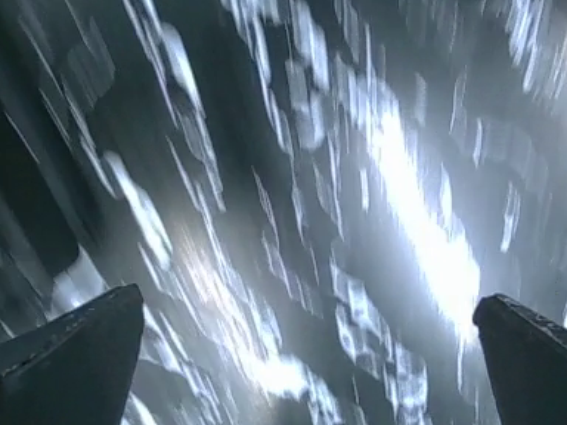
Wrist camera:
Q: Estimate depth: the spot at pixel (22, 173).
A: 31.9 cm
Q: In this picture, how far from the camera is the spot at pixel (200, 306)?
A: 33.4 cm
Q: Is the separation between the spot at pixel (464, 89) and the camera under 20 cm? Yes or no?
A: no
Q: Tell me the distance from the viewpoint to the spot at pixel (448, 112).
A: 32.0 cm
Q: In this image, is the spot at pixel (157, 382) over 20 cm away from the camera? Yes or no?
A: yes
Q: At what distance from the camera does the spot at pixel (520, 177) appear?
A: 32.7 cm
